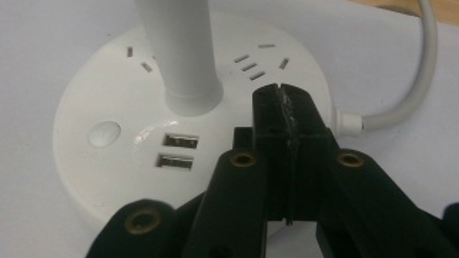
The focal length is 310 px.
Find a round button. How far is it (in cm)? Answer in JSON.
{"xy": [103, 134], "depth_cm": 12.0}
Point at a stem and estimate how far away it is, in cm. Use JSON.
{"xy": [166, 10], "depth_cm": 8.8}
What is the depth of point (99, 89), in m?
0.13
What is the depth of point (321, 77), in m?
0.14
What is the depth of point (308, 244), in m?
0.12
